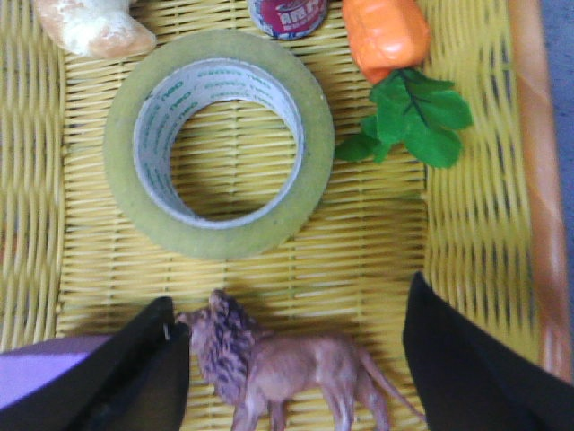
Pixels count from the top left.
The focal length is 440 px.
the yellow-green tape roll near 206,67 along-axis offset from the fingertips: 13.1 centimetres.
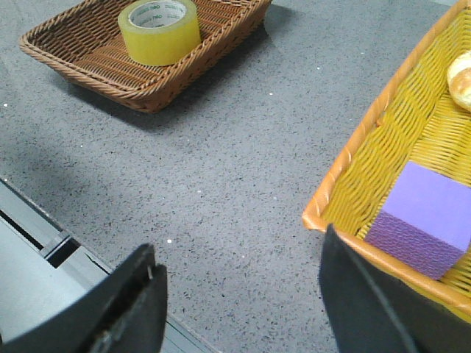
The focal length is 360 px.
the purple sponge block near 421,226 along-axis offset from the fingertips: 13.1 centimetres.
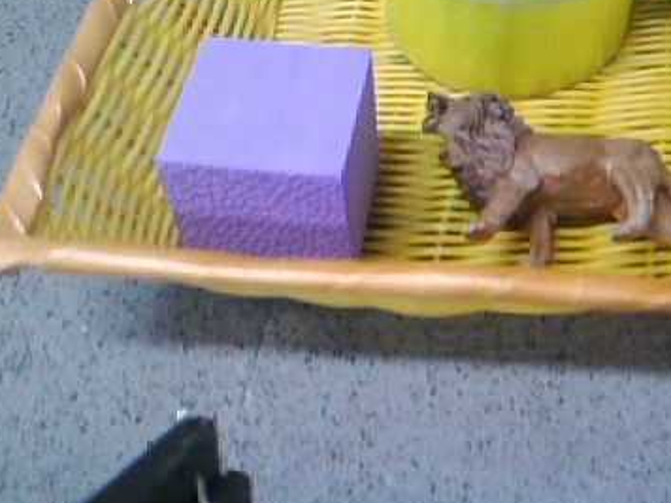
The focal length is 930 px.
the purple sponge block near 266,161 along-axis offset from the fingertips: 18.2 centimetres.
